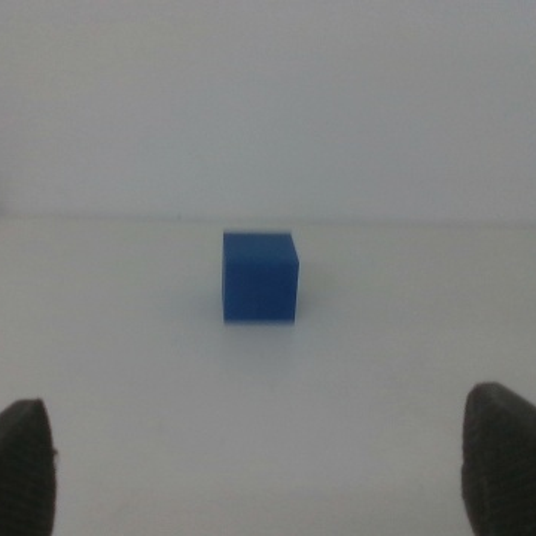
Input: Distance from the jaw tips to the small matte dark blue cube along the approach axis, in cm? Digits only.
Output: 33.8
